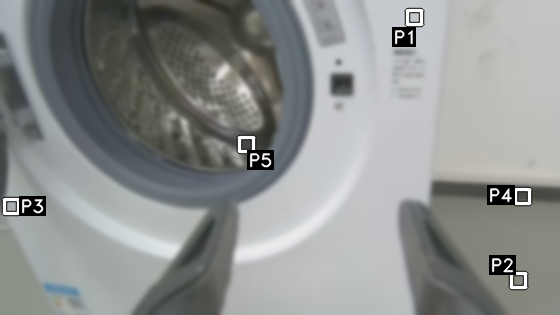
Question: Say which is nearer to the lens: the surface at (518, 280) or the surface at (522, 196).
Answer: the surface at (518, 280)

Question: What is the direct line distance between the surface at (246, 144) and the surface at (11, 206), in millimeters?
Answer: 425 mm

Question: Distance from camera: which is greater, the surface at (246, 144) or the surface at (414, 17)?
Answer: the surface at (246, 144)

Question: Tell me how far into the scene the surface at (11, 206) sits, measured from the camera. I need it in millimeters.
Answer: 629 mm

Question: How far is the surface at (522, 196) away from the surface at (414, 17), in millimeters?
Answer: 874 mm

